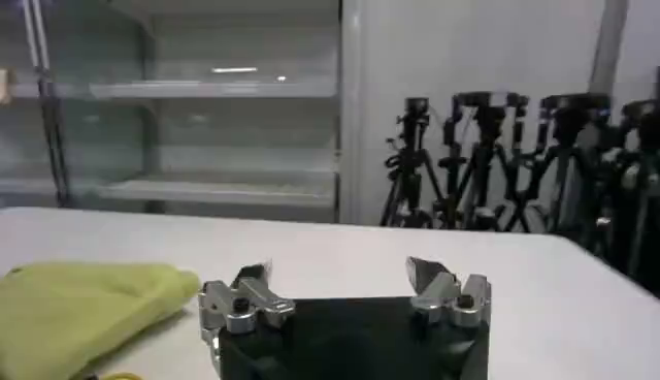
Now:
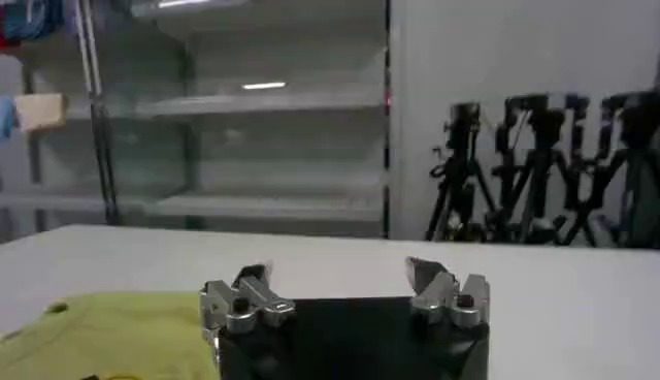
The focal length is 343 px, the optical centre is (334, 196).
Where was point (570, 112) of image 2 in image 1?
[512, 109]
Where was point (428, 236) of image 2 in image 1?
[383, 223]
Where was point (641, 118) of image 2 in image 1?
[570, 118]
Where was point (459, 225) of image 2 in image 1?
[407, 212]
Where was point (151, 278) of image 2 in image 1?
[97, 254]
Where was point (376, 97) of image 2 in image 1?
[330, 88]
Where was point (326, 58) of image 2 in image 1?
[288, 47]
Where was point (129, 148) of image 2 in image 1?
[82, 129]
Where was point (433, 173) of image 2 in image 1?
[388, 163]
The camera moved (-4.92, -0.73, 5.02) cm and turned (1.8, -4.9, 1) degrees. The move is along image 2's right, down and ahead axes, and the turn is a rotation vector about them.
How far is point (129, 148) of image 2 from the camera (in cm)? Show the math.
Same point in image 1: (82, 129)
Lens distortion: small
With the camera's turn undone = (82, 129) rotated by (-1.8, 4.9, -1) degrees = (125, 147)
Parallax in x = 125 - 129 = -4 px, too small to triangulate
Depth by eye ~ 123.6 cm
